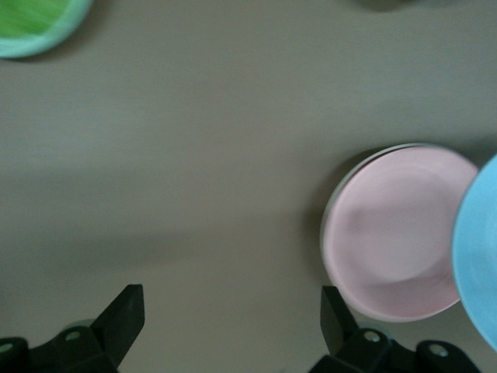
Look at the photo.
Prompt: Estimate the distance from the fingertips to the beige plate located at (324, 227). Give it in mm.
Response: 185 millimetres

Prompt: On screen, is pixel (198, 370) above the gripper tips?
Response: no

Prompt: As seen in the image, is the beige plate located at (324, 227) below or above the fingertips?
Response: above

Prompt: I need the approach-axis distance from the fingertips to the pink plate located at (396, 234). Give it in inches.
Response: 7.2 inches

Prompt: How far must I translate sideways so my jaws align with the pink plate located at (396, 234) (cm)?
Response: right: 17.9 centimetres

